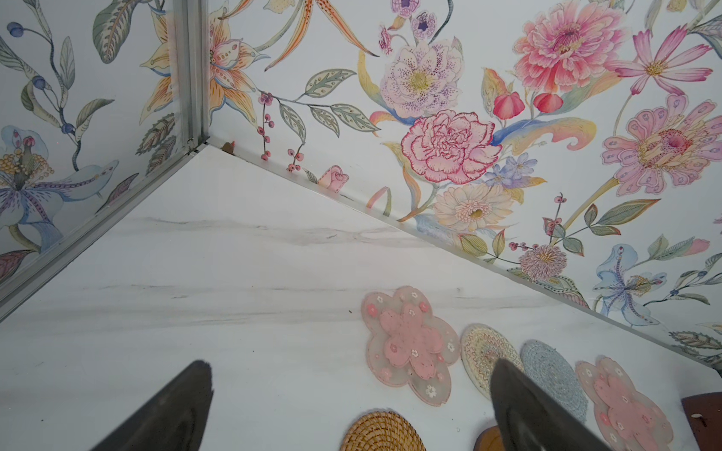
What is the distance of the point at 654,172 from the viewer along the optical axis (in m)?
0.463

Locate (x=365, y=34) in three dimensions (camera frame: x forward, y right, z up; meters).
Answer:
(0.412, 0.006, 0.261)

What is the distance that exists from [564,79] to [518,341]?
0.376 metres

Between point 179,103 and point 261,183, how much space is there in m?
0.196

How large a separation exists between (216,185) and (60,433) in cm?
31.7

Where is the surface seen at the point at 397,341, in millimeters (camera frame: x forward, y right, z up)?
(405, 49, -147)

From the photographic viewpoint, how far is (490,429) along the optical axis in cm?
36.6

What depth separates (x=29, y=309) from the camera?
279mm

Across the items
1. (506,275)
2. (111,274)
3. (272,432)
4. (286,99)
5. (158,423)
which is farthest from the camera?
(506,275)

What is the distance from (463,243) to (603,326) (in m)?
0.301

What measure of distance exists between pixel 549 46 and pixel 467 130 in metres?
0.141

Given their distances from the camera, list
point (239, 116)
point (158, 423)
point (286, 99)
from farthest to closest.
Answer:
point (239, 116)
point (286, 99)
point (158, 423)

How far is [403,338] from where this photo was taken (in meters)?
0.411

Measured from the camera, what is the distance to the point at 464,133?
18.79 inches

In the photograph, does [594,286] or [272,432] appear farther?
[594,286]

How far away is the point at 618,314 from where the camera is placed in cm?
64.8

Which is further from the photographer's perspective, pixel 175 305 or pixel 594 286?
pixel 594 286

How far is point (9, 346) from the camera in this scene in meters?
0.258

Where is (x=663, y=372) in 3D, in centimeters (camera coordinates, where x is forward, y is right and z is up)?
(56.7, 56.2, -25.4)

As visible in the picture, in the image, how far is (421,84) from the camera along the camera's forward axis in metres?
0.441

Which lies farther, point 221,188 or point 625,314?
point 625,314

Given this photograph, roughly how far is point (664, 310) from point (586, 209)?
316mm

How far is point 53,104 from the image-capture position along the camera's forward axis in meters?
0.300
